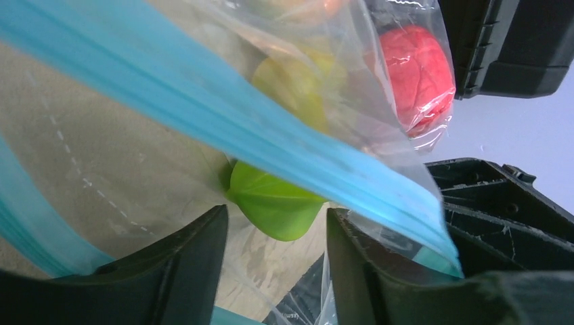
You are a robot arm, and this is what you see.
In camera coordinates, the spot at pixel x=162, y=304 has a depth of 3 inches.
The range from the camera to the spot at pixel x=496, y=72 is 15 inches.
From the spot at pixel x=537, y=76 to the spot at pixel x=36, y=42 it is 18 inches.
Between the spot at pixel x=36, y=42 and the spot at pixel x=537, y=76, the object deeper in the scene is the spot at pixel x=537, y=76.
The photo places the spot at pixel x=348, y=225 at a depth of 4 inches.
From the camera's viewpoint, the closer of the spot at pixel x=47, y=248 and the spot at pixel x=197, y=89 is the spot at pixel x=47, y=248.
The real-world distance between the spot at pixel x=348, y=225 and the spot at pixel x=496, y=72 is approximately 15 inches.
